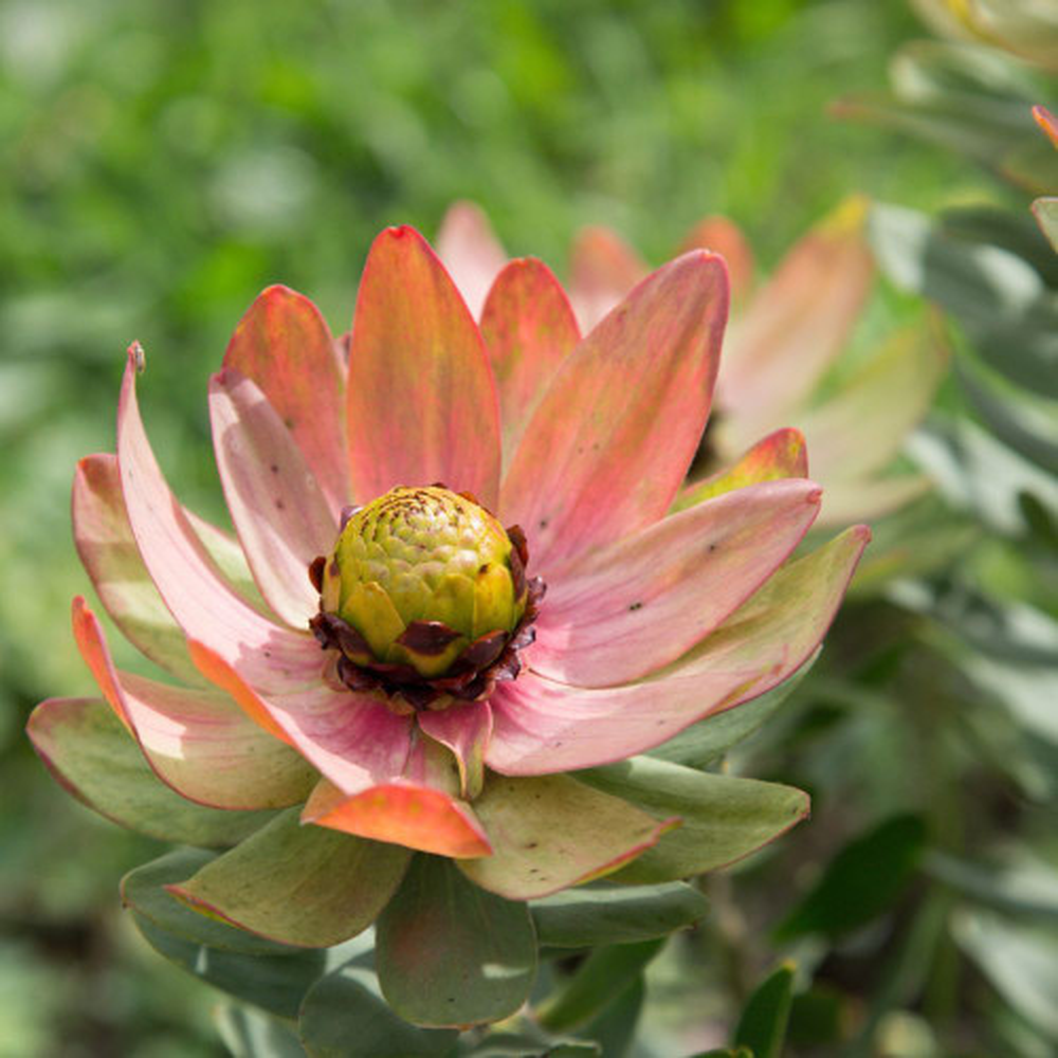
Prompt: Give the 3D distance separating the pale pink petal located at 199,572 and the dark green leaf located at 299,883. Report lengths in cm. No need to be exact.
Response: About 4 centimeters.

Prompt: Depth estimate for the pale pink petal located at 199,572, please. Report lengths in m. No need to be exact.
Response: About 0.25 meters.

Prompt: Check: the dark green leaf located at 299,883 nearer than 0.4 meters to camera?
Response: Yes.

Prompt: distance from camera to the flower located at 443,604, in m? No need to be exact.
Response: About 0.25 meters.

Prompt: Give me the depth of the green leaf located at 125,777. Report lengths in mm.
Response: About 252 millimeters.

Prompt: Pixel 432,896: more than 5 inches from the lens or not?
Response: Yes.

